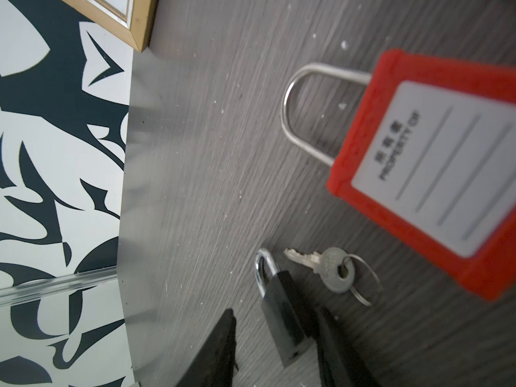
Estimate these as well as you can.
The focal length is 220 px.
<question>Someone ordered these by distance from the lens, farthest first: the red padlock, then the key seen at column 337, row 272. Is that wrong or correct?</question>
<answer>wrong</answer>
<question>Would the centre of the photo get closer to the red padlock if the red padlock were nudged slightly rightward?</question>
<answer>no</answer>
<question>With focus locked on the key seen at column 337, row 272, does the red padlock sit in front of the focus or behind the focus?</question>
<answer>in front of the focus</answer>
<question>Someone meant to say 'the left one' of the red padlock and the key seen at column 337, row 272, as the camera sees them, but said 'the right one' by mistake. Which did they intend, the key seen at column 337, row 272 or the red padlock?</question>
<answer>the key</answer>
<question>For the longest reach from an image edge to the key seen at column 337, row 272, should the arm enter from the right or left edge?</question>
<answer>left</answer>
